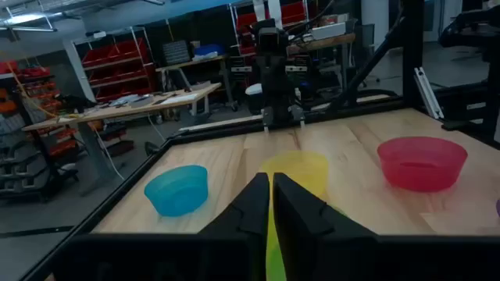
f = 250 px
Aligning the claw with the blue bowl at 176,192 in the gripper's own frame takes 0.154 m left and 0.196 m down.
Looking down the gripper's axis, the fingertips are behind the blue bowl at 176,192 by 0.320 m.
